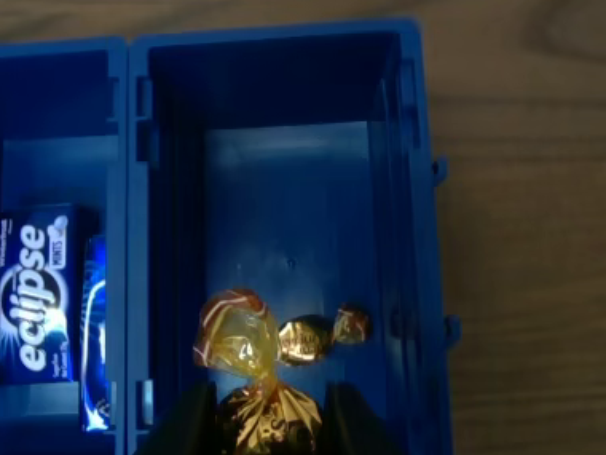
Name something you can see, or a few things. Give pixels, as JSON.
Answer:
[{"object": "gold-wrapped candy", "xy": [270, 430]}]

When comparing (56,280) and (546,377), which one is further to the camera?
(546,377)

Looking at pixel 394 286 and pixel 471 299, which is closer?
pixel 394 286

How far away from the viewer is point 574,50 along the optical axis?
26.9 cm

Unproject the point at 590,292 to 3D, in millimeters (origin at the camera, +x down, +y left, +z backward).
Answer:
(31, -135, -250)

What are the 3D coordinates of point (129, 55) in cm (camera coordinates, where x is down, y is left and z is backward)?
(-6.1, 6.1, -18.2)

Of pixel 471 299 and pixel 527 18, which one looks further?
pixel 527 18

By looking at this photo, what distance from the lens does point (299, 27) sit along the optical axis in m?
0.183

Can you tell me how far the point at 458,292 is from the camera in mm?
250

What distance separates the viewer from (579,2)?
0.273 metres

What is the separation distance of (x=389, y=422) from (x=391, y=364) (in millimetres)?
26

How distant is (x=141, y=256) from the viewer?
17.0 centimetres

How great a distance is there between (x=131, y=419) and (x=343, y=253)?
0.123 metres

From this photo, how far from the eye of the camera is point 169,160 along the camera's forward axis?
0.658ft

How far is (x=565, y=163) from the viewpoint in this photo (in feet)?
0.852

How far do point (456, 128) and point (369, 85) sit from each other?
0.211 ft

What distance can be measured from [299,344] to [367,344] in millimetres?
37

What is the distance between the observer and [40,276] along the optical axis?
0.721 ft
